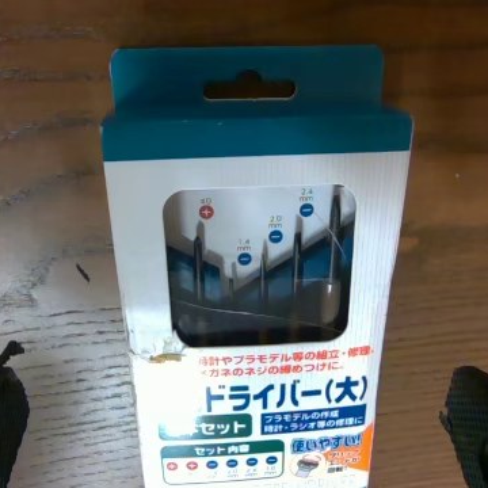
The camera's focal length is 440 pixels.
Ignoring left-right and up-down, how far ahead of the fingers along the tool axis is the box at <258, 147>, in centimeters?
The box at <258, 147> is 3.6 centimeters ahead.
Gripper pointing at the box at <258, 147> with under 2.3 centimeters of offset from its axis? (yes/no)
No
